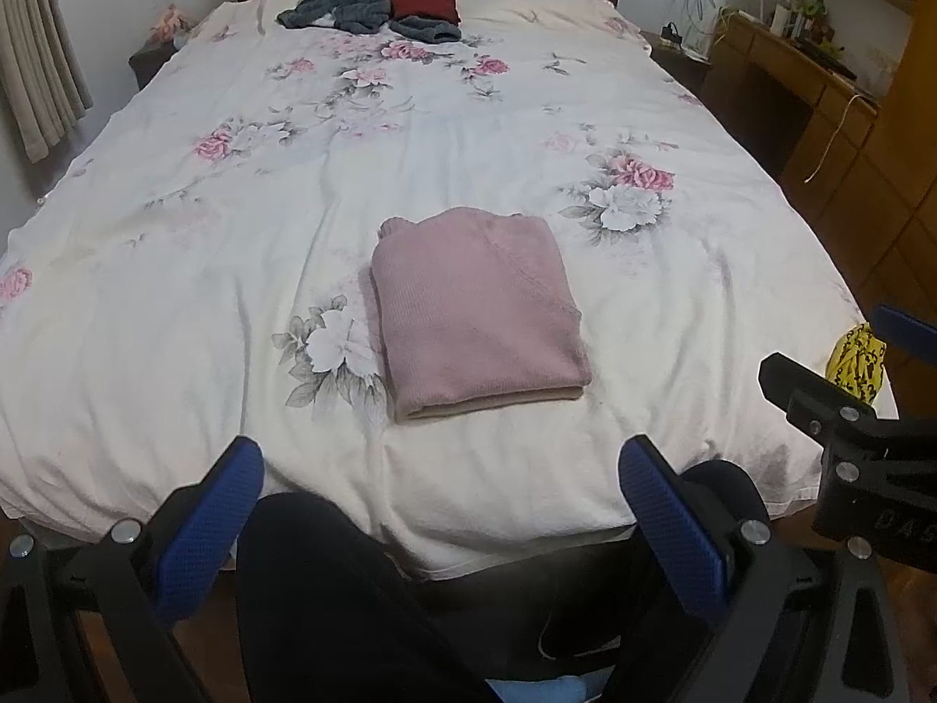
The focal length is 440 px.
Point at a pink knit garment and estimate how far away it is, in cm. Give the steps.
Position in the image: (480, 319)
Edge pixels: (380, 323), (571, 294)
Apparent size = √((571 - 380)² + (323 - 294)²) = 193 px
Actual size ≈ 21.9 cm
Depth = focal length · actual size / apparent size = 440 · 21.9 / 193 = 49.9 cm
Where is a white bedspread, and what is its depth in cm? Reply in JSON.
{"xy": [181, 300], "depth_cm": 49.1}
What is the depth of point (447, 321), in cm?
46.2
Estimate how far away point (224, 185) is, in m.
0.645
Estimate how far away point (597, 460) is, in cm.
42.3
